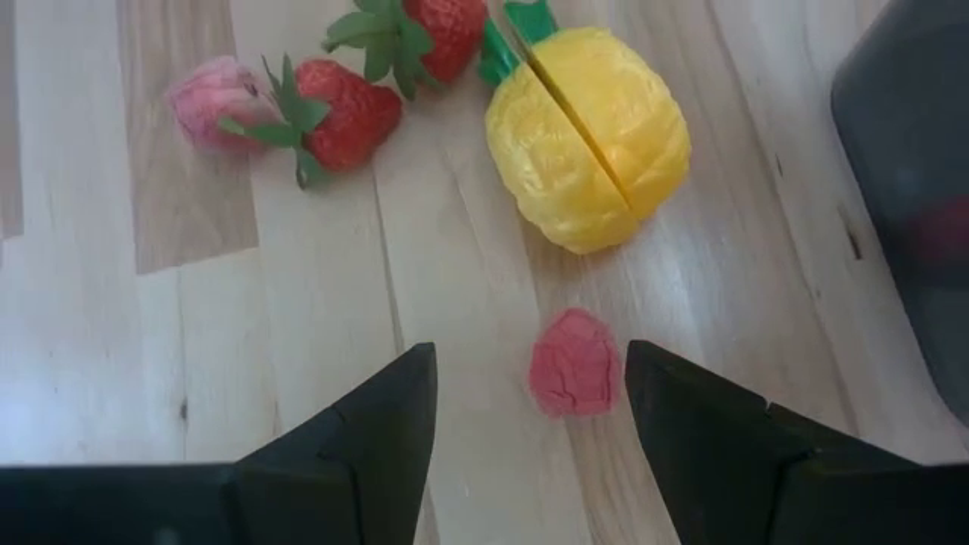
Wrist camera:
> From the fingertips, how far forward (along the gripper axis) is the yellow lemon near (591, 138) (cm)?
~2.2 centimeters
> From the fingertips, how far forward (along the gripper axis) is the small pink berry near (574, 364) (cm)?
~1.5 centimeters
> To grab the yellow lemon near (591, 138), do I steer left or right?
right
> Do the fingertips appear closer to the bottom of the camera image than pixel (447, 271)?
yes
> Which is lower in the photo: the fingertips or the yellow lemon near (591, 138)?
the fingertips
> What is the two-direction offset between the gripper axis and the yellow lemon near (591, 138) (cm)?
1.4 centimeters right and 4.5 centimeters up
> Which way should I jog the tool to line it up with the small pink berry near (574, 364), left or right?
right
